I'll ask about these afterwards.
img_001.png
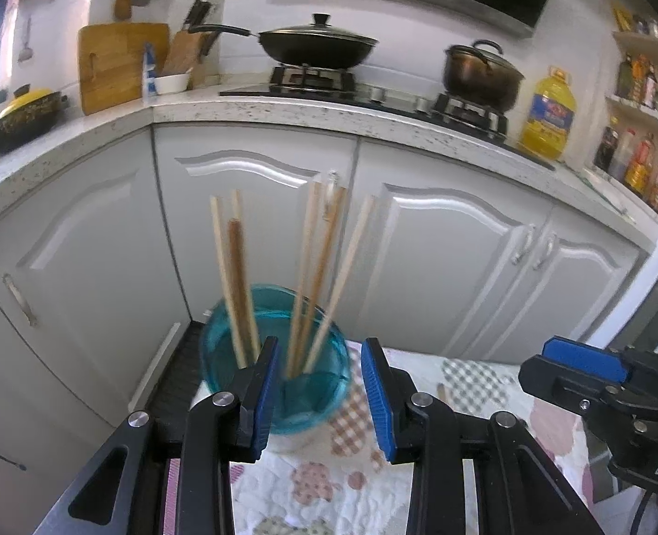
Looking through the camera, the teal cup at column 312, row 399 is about 9.0 inches away.
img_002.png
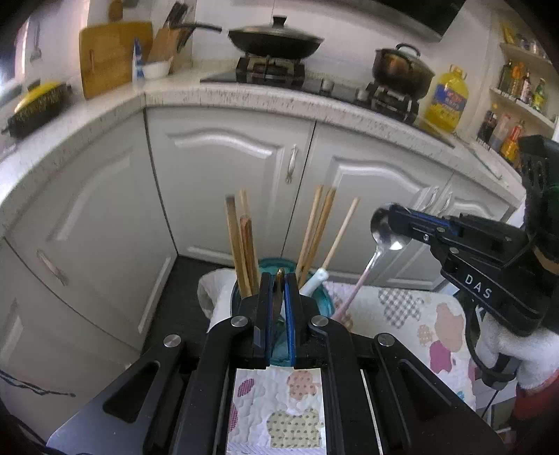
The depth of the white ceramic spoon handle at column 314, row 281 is 9.1 inches.
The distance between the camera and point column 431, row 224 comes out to 5.1 inches.
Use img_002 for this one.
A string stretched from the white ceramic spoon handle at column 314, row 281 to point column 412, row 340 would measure 11.6 inches.
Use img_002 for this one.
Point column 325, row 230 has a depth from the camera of 27.3 inches.
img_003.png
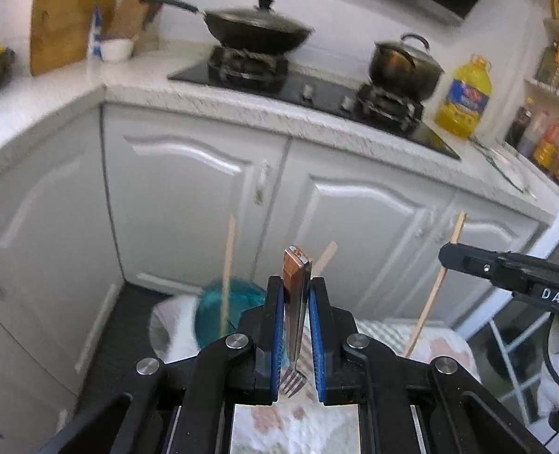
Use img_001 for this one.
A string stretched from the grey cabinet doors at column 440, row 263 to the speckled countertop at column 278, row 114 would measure 17.9 inches.
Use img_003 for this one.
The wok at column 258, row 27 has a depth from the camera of 23.0 inches.
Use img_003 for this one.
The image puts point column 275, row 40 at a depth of 25.1 inches.
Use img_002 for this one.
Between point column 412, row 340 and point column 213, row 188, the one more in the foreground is point column 412, row 340.
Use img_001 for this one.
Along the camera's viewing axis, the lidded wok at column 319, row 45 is 20.7 inches out.
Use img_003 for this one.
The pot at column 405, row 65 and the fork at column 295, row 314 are 30.3 inches apart.
